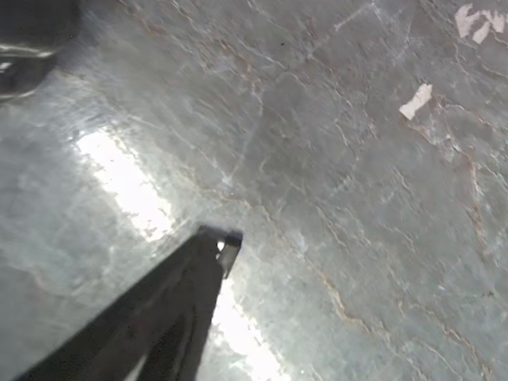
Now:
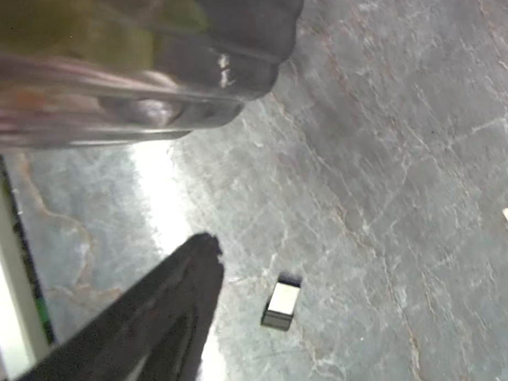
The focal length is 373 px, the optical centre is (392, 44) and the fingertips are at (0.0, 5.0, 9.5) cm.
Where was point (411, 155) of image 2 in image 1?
[261, 79]
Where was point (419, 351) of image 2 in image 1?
[338, 290]
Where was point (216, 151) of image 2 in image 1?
out of view
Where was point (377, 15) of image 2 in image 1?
out of view
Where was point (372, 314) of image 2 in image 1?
[267, 271]
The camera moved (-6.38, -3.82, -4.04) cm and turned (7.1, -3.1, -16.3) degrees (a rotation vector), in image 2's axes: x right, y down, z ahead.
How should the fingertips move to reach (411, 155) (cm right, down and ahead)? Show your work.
In image 1: (261, 79)
Lens distortion: small
With the camera's turn undone = (261, 79) rotated by (-7.1, 3.1, 16.3) degrees = (270, 89)
Shift in x = 270 - 411 = -141 px
Pixels from centre = 270 - 392 = -122 px
Depth = (focal length * move right - pixels from centre * move ahead) / shift = (373 * (-6.38) - (-122) * (-4.04)) / (-141) = (-2379.74 - 492.88) / (-141) = -2872.62 / (-141) = 20.4 cm
Right of the camera ≈ 1.0 cm
Down from the camera ≈ 5.7 cm
From the fingertips = (right, down, depth) - fingertips = (1.0, 5.7, 20.4) - (0.0, 5.0, 9.5) = (1.0, 0.7, 10.9) cm
Would closing now pinch that exact spot? no
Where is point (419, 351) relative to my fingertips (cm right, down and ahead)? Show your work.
In image 1: (338, 290)
Lens distortion: small
With the camera's turn undone = (338, 290) rotated by (-7.1, 3.1, 16.3) degrees = (275, 333)
Shift in x = 275 - 419 = -144 px
Pixels from centre = 275 - 392 = -117 px
Depth = (focal length * move right - pixels from centre * move ahead) / shift = (373 * (-6.38) - (-117) * (-4.04)) / (-144) = (-2379.74 - 472.68) / (-144) = -2852.42 / (-144) = 19.8 cm
Right of the camera ≈ 1.4 cm
Down from the camera ≈ 15.3 cm
From the fingertips = (right, down, depth) - fingertips = (1.4, 15.3, 19.8) - (0.0, 5.0, 9.5) = (1.4, 10.3, 10.3) cm
Would closing now pinch that exact spot? no
